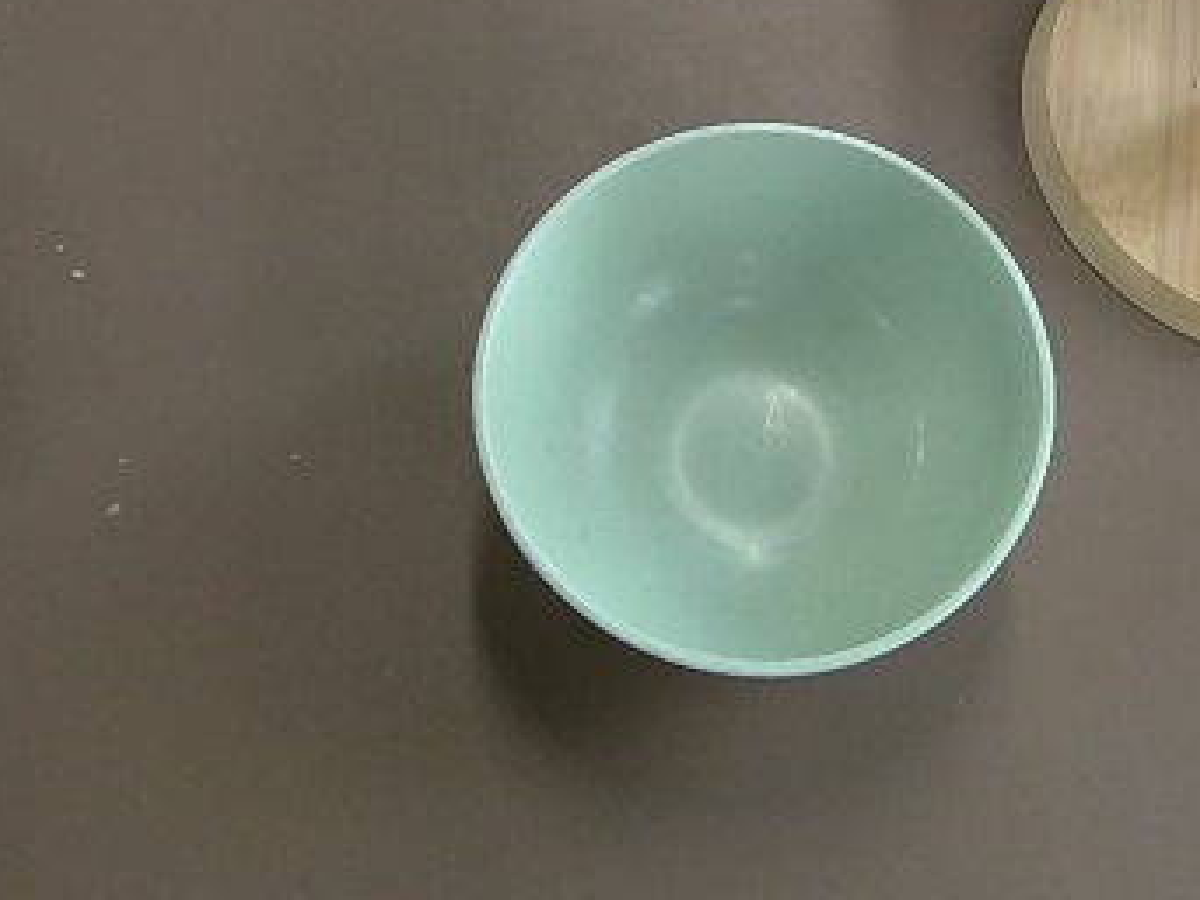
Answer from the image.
[INFO] the green bowl at <767, 400> span across (inches): 5
